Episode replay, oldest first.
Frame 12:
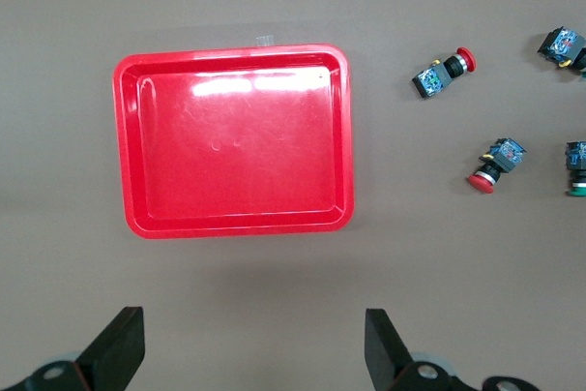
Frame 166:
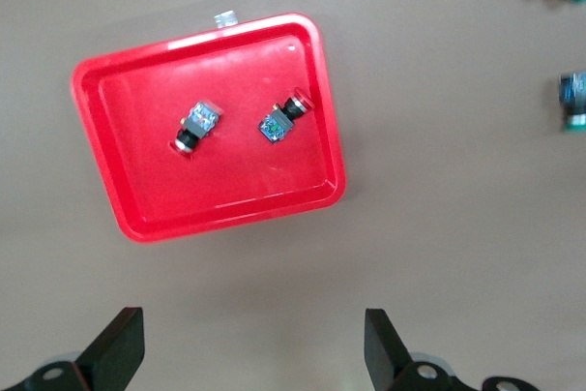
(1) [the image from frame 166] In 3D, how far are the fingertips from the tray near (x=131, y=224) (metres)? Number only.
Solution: 0.431
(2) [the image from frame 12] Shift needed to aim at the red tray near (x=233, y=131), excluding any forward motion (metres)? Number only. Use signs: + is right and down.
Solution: [-0.058, -0.092]
